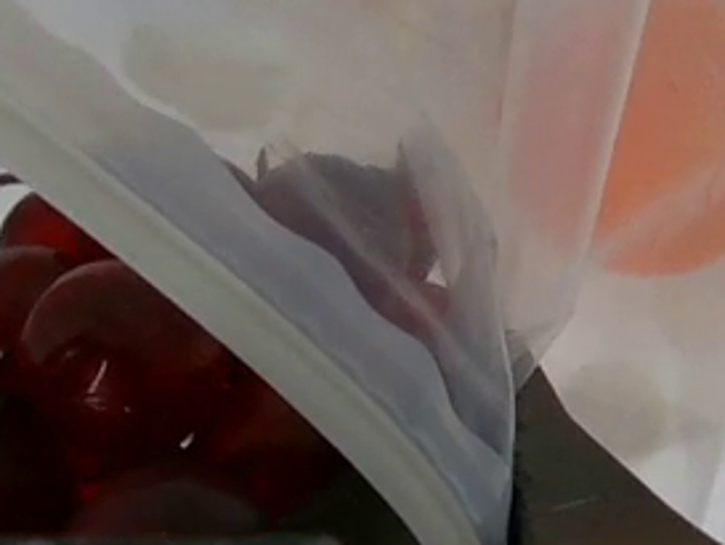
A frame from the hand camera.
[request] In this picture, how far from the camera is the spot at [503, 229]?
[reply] Its depth is about 34.5 centimetres.
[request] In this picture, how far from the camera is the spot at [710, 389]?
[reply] Its depth is about 34.5 centimetres.
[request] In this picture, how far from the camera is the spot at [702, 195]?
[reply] Its depth is about 32.7 centimetres.
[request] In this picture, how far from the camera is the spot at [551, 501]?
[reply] Its depth is about 8.7 centimetres.
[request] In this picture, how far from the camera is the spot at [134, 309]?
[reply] Its depth is about 11.9 centimetres.
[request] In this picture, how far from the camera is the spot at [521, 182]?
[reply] Its depth is about 34.1 centimetres.
